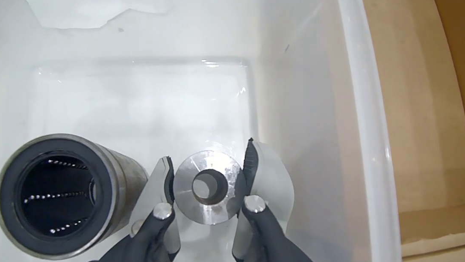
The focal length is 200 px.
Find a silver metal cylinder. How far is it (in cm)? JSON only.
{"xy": [64, 193], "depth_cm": 11.3}
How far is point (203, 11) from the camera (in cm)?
17.2
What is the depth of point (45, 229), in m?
0.087
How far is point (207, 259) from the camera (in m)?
0.152
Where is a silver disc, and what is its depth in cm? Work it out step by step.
Pixel: (208, 182)
Endpoints: (209, 150), (209, 224)
Apparent size = 224 − 150 = 74 px
Physical size ≈ 3.8 cm
Depth = focal length × physical size ÷ apparent size = 200 × 3.8 ÷ 74 = 10.3 cm
